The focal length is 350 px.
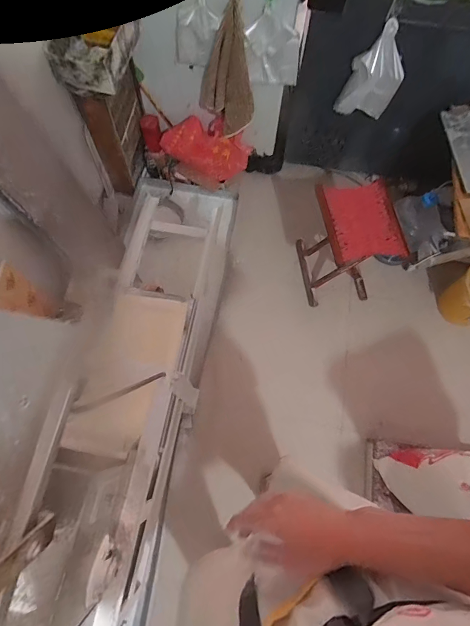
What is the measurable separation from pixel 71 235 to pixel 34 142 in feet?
1.092

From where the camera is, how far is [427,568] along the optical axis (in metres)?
0.366

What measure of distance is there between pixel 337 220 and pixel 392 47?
58.9 cm

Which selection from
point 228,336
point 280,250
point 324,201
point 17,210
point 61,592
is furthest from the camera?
point 280,250

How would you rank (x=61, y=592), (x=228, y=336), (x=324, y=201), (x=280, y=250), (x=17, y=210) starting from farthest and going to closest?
(x=280, y=250), (x=228, y=336), (x=324, y=201), (x=17, y=210), (x=61, y=592)

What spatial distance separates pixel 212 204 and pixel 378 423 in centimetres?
135.1

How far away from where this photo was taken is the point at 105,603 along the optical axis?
2.221ft

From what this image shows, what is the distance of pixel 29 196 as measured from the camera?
42.76 inches

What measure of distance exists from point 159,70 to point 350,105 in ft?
2.663

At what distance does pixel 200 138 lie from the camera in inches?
66.69

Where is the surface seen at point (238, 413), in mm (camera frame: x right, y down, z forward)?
(17, 426, 1496)

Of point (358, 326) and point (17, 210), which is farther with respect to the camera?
point (358, 326)

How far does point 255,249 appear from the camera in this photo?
1.762m

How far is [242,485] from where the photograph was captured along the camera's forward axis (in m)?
1.391

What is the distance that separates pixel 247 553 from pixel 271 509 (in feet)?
0.194

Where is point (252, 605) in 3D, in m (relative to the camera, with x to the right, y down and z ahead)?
(0.022, 0.381, 0.459)

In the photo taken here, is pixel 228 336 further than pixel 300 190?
No

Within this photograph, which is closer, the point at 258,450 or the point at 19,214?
the point at 19,214

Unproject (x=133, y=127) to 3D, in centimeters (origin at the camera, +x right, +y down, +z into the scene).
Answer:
(-46.8, -85.5, 162.4)

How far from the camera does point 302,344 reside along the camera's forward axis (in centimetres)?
161.9

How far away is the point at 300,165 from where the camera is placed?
188.0 centimetres

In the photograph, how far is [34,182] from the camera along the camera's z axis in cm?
110.3

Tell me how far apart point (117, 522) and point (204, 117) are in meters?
1.630
